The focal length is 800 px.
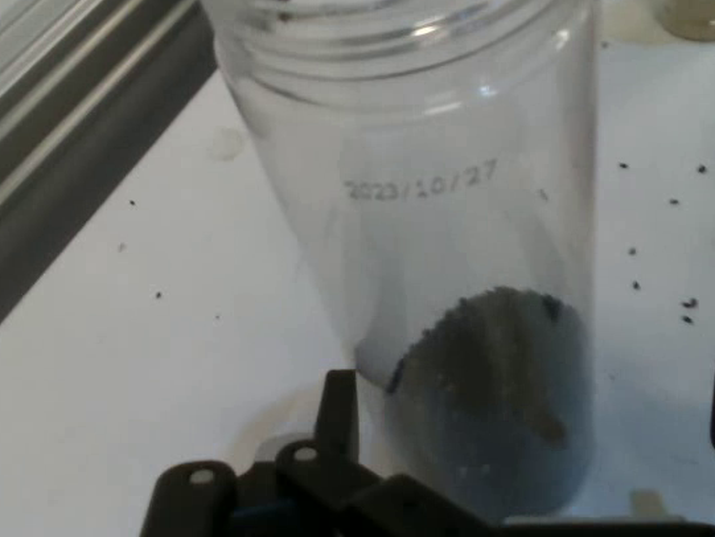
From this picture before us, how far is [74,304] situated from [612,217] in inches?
8.65

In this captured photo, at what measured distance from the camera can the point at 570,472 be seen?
232mm

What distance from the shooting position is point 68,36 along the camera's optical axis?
506mm

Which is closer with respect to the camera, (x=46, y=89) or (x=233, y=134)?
(x=233, y=134)

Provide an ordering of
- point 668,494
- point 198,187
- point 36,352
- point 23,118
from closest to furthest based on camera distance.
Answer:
point 668,494, point 36,352, point 198,187, point 23,118

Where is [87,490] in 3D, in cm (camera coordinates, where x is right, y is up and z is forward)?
(-9.2, -7.6, 28.0)

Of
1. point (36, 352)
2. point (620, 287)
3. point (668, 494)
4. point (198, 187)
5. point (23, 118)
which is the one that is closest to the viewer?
point (668, 494)

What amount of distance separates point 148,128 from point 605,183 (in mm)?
374

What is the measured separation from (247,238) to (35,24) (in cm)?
27.6

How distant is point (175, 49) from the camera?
58.6 centimetres

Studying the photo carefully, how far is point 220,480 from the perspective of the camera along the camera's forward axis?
122 mm

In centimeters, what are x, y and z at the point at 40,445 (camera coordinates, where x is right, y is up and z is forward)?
(-11.5, -6.4, 29.7)

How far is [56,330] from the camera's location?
331 mm

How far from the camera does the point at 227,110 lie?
399 millimetres

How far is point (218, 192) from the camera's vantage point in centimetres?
36.2

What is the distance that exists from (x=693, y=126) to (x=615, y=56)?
57mm

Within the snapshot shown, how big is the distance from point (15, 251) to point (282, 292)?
0.262 meters

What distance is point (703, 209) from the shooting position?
0.293 metres

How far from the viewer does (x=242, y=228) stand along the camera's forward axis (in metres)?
0.344

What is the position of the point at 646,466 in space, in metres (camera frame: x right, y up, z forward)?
(0.086, -0.059, 0.239)

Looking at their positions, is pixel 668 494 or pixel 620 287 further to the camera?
pixel 620 287

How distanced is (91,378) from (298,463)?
0.664 feet
